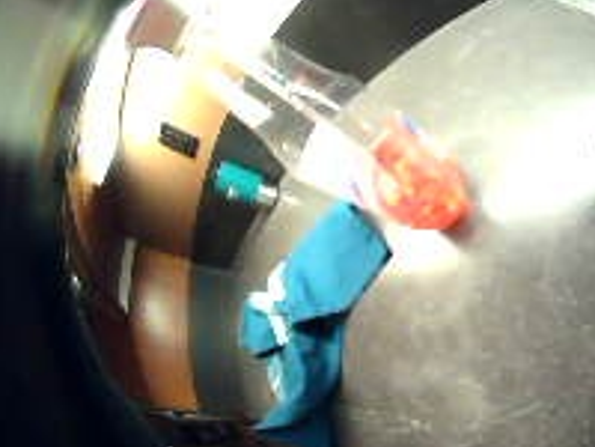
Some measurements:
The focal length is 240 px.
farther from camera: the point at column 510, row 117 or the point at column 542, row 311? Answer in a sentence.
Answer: Seen from the camera, of the point at column 510, row 117 and the point at column 542, row 311 the further one is the point at column 510, row 117.
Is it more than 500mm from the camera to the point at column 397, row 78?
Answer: nope
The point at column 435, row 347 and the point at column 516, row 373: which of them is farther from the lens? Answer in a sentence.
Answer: As for the point at column 435, row 347 and the point at column 516, row 373, the farther away is the point at column 435, row 347.
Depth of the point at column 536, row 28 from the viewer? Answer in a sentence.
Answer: The distance between the lens and the point at column 536, row 28 is 115mm.
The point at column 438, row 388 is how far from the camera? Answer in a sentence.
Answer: The point at column 438, row 388 sits 149mm from the camera.
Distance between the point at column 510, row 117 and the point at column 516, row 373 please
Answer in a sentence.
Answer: The estimated distance from the point at column 516, row 373 to the point at column 510, row 117 is 214mm.
